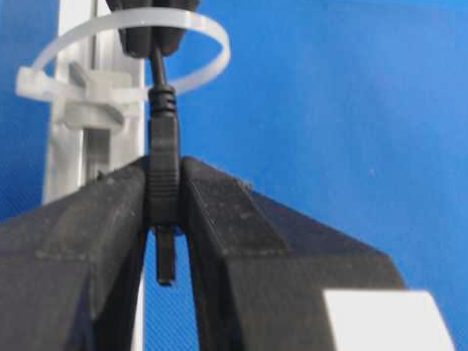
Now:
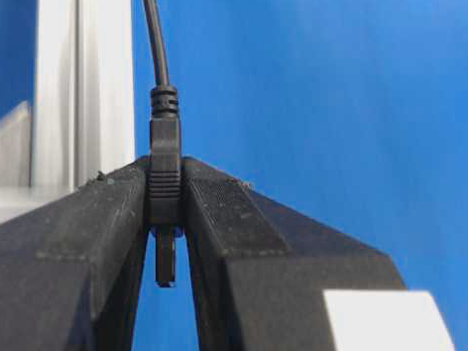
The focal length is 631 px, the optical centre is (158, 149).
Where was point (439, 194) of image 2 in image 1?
out of view
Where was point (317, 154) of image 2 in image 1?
out of view
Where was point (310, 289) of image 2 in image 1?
on the gripper
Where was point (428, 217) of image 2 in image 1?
out of view
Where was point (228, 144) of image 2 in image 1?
out of view
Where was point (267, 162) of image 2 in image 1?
out of view
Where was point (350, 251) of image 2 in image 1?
on the gripper
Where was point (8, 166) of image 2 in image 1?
out of view
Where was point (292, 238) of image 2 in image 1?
on the gripper
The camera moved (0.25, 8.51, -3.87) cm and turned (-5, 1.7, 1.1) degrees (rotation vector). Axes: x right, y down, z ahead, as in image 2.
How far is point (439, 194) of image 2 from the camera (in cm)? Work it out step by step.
In image 1: out of view, so can't triangulate
Depth by eye ~ 22.7 cm
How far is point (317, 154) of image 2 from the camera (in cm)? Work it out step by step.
In image 1: out of view, so can't triangulate
Depth by eye ~ 22.5 cm
